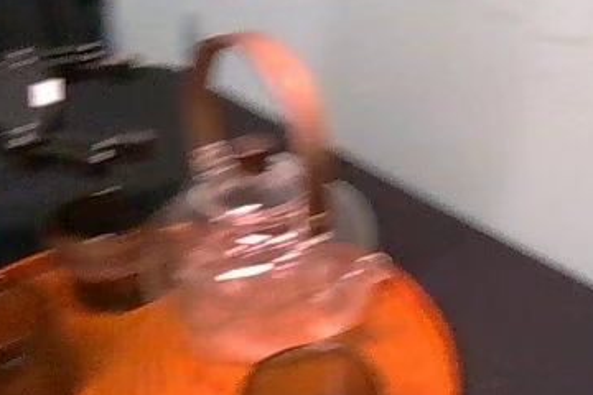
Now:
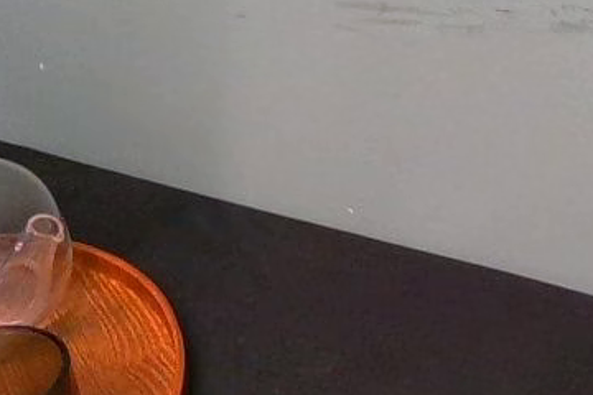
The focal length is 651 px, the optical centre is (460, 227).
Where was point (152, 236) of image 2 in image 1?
[434, 260]
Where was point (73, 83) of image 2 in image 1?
[389, 108]
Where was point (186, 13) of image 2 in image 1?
[497, 67]
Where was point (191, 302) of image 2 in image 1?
[461, 334]
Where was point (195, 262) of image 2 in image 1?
[467, 294]
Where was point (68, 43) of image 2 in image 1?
[392, 75]
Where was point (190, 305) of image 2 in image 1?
[460, 337]
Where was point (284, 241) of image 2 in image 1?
[545, 288]
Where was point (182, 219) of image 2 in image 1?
[459, 248]
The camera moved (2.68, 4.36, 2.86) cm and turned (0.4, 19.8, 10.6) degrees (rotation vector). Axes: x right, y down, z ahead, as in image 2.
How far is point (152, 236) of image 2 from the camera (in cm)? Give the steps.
Match in image 1: (434, 260)
Lens distortion: small
With the camera's turn undone = (434, 260) rotated by (-0.4, -19.8, -10.6) degrees = (205, 294)
Parallax in y = 294 - 236 = 58 px
Pixels from centre = 294 - 227 = 67 px
Depth = (focal length · move down - pixels from centre · move ahead) / parallax = (651 · 4.36 - 67 · 2.86) / 58 = (2838.36 - 191.62) / 58 = 2646.74 / 58 = 45.6 cm
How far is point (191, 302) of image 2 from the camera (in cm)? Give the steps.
Match in image 1: (461, 334)
Lens distortion: small
With the camera's turn undone = (461, 334) rotated by (-0.4, -19.8, -10.6) degrees = (250, 364)
Parallax in y = 364 - 302 = 62 px
Pixels from centre = 364 - 227 = 137 px
Depth = (focal length · move down - pixels from centre · move ahead) / parallax = (651 · 4.36 - 137 · 2.86) / 62 = (2838.36 - 391.82) / 62 = 2446.54 / 62 = 39.5 cm
